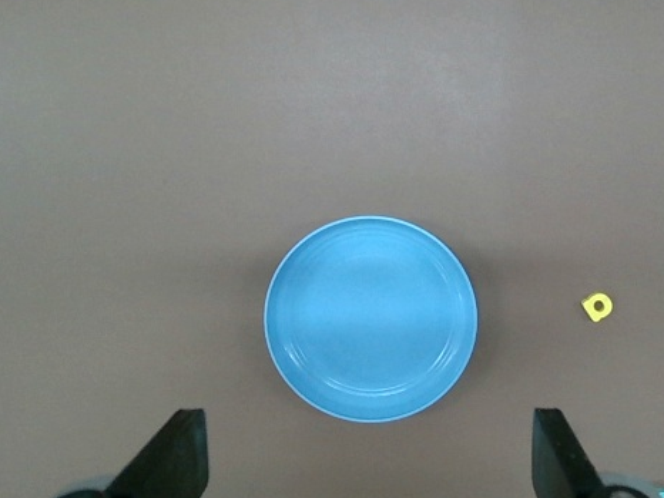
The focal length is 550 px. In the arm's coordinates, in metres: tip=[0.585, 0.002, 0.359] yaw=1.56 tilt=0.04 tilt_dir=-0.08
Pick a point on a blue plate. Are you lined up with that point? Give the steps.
Blue plate: pixel (371, 309)
Going straight down, the gripper lands at: (396, 230)
Gap right in the picture ≈ -0.027 m
Gap up in the picture ≈ -0.079 m
Picture right, in the arm's axes = (cos(yaw), sin(yaw)) = (cos(1.56), sin(1.56)) = (0.011, 1.000)
Picture up, in the arm's axes = (-sin(yaw), cos(yaw)) = (-1.000, 0.011)
Move = gap right × picture right + gap up × picture up = -0.027 × (0.011, 1.000) + (-0.079) × (-1.000, 0.011) = (0.079, -0.028) m
New position = tip + move = (0.585, 0.002) + (0.079, -0.028) = (0.664, -0.026) m
Distance to move = √(0.079² + (-0.028)²) = 0.084 m
Lined up (within 0.02 m)? 0.084 ≥ 0.02, so no
